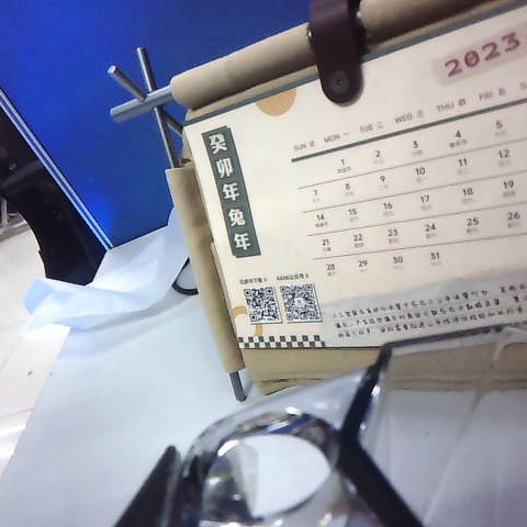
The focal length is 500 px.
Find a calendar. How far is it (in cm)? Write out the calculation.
Position in the image: (417, 209)
Edge pixels: (385, 50), (403, 337)
Apparent size = √((403 - 385)² + (337 - 50)²) = 288 px
Actual size ≈ 11.1 cm
Distance = focal length · actual size / apparent size = 500 · 11.1 / 288 = 19.3 cm
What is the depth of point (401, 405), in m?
0.218
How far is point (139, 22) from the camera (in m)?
0.392
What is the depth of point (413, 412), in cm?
21.4
